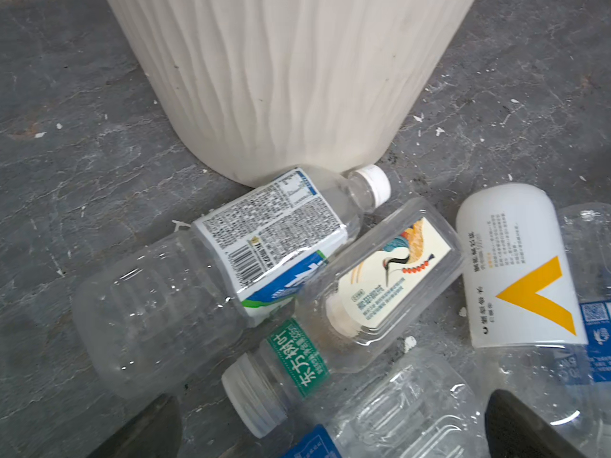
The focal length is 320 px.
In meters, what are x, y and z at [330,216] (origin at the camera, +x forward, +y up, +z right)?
(0.191, 0.007, 0.016)

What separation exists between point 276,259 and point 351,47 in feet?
0.343

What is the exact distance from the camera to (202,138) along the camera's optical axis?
0.755ft

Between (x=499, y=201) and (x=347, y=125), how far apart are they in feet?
0.375

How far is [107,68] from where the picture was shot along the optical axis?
30.4 cm

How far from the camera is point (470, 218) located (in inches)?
8.63

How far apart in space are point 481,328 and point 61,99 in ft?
1.195

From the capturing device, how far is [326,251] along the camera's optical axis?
0.620 ft

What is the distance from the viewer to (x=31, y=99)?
0.284m

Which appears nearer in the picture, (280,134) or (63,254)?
(280,134)

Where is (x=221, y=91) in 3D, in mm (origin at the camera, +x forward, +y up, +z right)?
(176, 68, -44)

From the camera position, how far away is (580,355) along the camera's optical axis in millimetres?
173

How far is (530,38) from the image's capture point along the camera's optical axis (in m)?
0.386

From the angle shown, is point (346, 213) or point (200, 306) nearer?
point (200, 306)

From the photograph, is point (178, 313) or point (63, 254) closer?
point (178, 313)

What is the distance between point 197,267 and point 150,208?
10.5cm

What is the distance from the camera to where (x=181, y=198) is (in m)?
0.260

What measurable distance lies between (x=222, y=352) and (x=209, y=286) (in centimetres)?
6.7

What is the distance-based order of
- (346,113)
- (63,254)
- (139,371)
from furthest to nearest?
(63,254)
(346,113)
(139,371)

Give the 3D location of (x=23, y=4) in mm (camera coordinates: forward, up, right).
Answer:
(325, 194, -259)

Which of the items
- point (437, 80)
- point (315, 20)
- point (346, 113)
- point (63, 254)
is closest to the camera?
point (315, 20)

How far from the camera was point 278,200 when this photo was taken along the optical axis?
0.636ft

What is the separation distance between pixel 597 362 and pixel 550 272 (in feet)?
0.214
